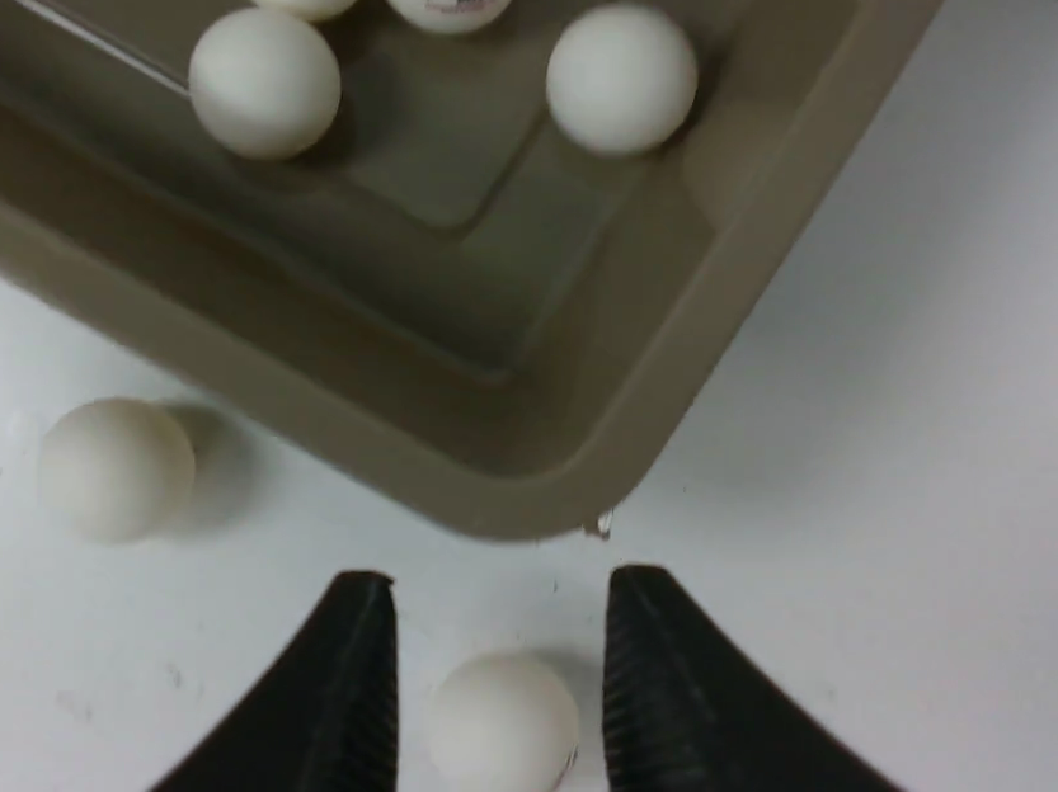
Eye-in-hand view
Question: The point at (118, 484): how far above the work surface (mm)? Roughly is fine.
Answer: Its height is 36 mm.

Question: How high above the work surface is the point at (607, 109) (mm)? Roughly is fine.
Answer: It's 32 mm up.

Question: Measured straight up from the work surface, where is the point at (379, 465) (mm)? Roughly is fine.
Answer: Its height is 91 mm.

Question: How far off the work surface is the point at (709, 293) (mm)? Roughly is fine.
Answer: It's 91 mm up.

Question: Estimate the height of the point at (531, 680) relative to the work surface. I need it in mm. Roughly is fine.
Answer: Its height is 32 mm.

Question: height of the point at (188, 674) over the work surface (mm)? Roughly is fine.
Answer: It's 0 mm up.

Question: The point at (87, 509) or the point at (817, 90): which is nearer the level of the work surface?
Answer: It's the point at (87, 509).

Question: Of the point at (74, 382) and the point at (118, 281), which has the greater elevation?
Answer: The point at (118, 281) is higher.

